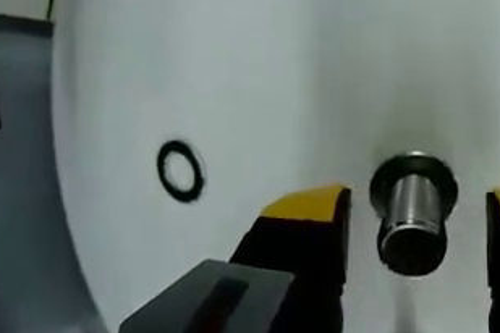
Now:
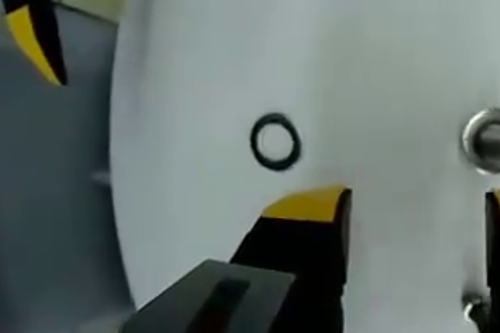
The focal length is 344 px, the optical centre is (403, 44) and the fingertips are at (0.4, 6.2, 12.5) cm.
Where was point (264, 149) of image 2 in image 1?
[172, 179]
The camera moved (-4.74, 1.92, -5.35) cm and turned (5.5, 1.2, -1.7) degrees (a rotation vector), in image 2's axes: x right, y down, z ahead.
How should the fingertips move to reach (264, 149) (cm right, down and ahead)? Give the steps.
In image 1: (172, 179)
Lens distortion: too large to triangulate
Depth by eye ≈ 19.2 cm
Right of the camera ≈ -8.5 cm
Down from the camera ≈ 6.4 cm
Offset = (right, down, depth) - fingertips = (-8.5, 6.4, 19.2) - (0.4, 6.2, 12.5) = (-8.9, 0.2, 6.7) cm
If I closed now, would that point be between the fingertips? no
